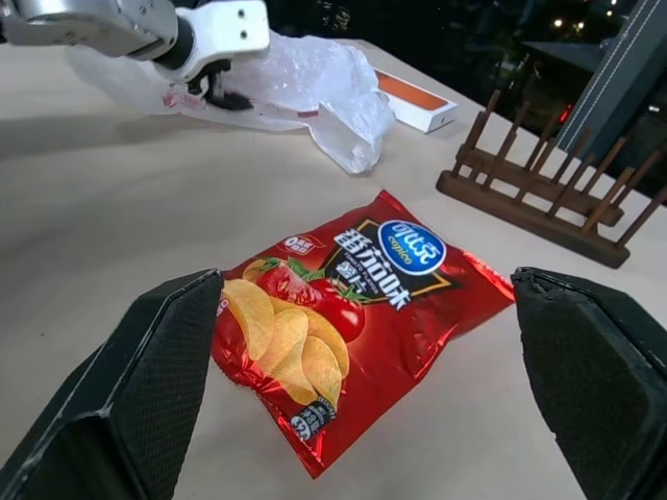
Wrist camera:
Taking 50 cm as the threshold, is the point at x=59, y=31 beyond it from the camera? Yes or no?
no

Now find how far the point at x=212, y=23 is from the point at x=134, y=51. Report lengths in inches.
about 2.9 in

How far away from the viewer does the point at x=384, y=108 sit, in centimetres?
about 46.4 cm

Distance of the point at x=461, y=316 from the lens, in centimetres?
about 28.0 cm

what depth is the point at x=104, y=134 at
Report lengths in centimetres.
about 41.8 cm

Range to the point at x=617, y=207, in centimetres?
about 44.5 cm

